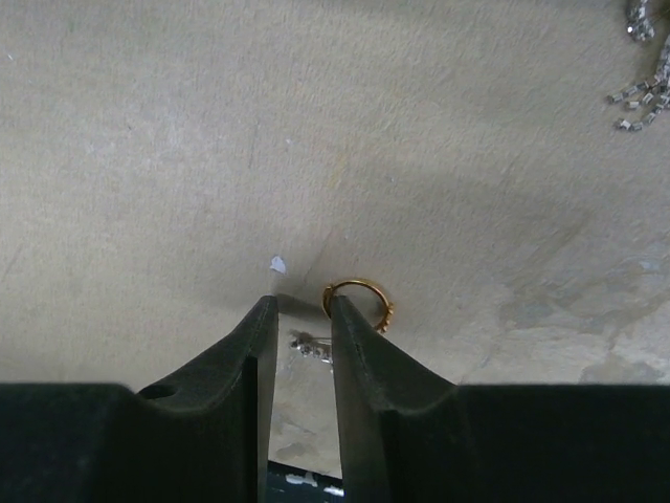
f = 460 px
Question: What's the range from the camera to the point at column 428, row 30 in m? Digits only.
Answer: 0.113

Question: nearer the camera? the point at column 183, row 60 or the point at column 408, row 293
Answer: point at column 183, row 60

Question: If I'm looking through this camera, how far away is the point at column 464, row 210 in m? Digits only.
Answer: 0.133

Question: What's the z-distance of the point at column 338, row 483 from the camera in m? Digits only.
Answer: 0.195

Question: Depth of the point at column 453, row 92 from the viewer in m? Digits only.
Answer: 0.119

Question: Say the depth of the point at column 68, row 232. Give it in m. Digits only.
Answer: 0.146

